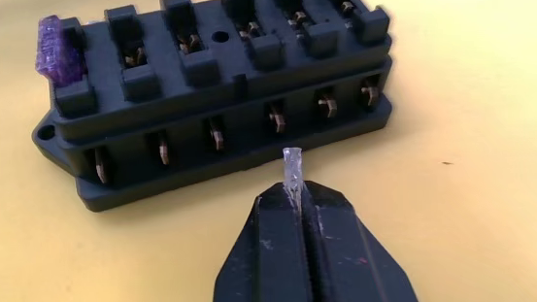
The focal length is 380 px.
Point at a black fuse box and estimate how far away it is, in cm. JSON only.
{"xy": [193, 93], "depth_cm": 9.9}
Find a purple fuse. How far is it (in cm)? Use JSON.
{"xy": [59, 59], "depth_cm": 9.5}
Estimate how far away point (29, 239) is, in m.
0.10
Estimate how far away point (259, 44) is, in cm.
9.8
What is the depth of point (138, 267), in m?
0.10
